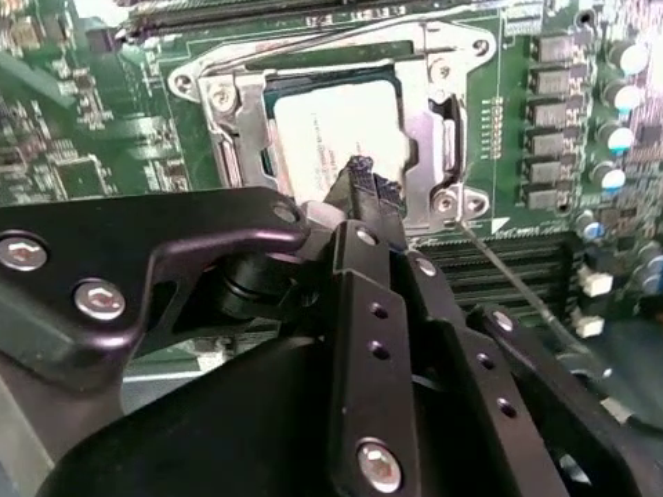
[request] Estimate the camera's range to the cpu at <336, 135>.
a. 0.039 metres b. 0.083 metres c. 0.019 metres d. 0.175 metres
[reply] d.
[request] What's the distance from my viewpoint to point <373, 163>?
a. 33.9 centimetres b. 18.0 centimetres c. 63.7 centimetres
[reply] b.
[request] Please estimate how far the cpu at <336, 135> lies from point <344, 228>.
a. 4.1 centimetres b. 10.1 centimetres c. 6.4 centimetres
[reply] c.
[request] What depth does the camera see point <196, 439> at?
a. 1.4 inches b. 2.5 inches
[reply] b.
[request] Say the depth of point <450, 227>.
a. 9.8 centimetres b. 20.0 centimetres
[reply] b.
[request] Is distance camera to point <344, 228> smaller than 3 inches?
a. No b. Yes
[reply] a.
